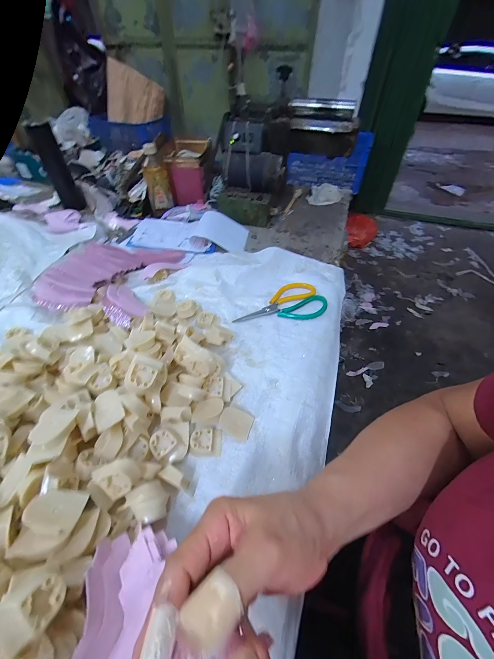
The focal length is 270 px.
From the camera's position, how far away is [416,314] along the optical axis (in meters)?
1.531

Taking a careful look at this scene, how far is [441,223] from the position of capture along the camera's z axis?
2.279 metres

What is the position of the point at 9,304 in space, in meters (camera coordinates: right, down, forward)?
(-0.454, -0.048, 0.516)

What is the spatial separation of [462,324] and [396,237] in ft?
3.065

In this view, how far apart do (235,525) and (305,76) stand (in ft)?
7.730

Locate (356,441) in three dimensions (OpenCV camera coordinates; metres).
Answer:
(0.102, 0.104, 0.245)

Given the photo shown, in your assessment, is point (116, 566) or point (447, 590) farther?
point (116, 566)

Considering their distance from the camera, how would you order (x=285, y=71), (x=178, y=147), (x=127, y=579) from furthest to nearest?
(x=178, y=147) > (x=285, y=71) > (x=127, y=579)

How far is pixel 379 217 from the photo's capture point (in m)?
2.208

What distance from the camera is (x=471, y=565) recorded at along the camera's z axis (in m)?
0.158

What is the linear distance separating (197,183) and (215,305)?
1.490ft

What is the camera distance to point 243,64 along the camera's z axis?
173.3 cm

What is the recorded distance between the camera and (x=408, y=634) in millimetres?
234

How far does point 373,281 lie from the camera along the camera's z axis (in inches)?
68.87

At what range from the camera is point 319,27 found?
1.280 m

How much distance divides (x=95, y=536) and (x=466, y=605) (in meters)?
0.303

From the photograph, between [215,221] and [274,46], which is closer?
[215,221]

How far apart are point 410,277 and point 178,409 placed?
6.213 ft

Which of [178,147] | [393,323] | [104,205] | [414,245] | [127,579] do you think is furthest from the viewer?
[414,245]

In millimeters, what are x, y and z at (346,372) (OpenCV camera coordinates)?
(477, 206, 1258)

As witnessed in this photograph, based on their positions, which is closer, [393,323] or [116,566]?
[116,566]

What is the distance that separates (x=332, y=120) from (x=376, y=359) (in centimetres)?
101.9

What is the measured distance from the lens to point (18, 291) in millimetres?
534
